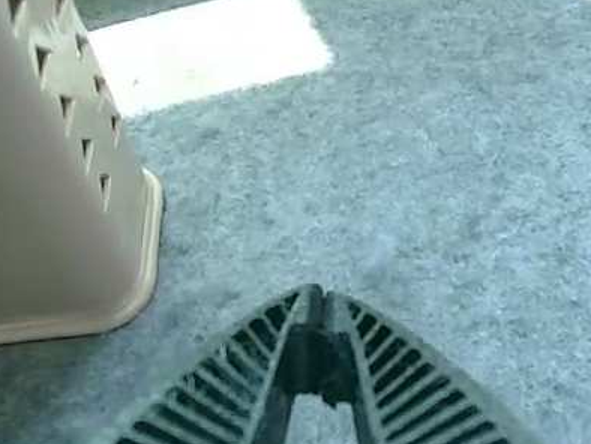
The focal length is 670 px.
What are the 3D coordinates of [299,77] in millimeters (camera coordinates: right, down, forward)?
(2, -67, 312)

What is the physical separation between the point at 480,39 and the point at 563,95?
53 millimetres

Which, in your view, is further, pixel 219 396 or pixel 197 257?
pixel 197 257

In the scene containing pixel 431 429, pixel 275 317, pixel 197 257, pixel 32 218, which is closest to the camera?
pixel 431 429

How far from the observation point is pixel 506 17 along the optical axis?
0.324 meters

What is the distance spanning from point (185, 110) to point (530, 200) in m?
0.155

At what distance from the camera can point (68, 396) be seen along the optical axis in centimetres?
22.8

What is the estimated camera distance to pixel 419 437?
0.091 metres

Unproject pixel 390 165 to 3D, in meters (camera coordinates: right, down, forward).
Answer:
(0.039, -0.023, 0.272)

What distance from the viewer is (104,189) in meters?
0.228

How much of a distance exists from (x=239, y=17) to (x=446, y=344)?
20.7 cm

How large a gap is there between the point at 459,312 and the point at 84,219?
124mm

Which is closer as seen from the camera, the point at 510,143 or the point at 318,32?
the point at 510,143

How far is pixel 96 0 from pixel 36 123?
212mm

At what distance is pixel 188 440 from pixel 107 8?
318mm

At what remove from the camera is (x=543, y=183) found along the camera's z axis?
10.13 inches

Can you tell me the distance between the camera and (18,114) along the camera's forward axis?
0.176 meters

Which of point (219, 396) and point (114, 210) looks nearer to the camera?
point (219, 396)

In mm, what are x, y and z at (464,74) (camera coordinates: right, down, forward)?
(77, -68, 302)

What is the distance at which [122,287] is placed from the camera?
24.1 centimetres

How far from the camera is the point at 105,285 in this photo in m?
0.234

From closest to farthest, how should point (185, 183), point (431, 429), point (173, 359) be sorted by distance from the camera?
point (431, 429) < point (173, 359) < point (185, 183)

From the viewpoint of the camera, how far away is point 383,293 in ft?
0.774
